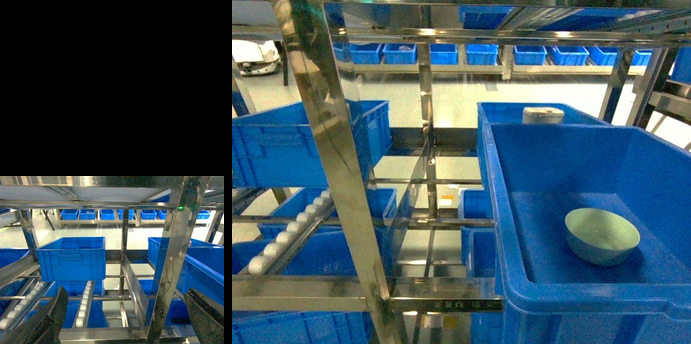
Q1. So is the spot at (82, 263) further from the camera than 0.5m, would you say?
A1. Yep

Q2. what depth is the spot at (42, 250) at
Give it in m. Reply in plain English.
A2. 0.627m.

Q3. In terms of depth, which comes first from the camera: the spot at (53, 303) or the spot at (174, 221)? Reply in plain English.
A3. The closer one is the spot at (53, 303).

